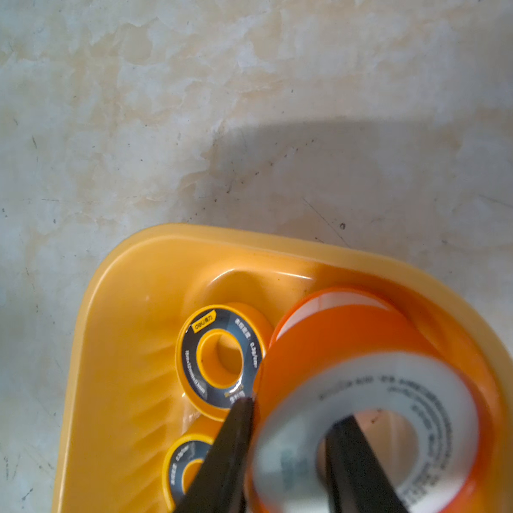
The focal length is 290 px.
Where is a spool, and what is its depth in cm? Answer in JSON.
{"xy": [224, 334], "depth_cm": 14.9}
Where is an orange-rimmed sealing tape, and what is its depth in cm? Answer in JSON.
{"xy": [350, 360], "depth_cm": 7.0}
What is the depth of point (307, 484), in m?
0.076
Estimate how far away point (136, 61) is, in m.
0.199
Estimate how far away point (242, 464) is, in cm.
7.3
